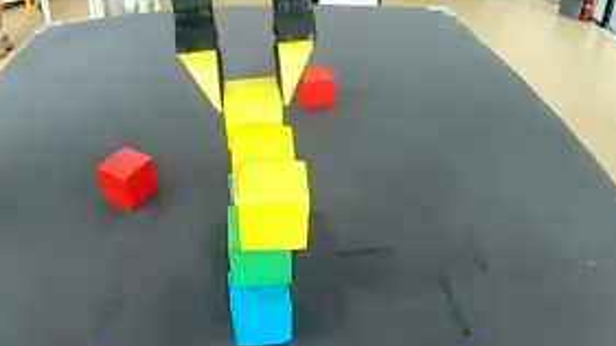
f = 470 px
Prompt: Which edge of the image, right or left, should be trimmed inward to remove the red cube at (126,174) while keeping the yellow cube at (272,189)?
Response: left

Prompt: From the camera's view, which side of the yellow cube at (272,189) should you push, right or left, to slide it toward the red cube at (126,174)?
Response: right

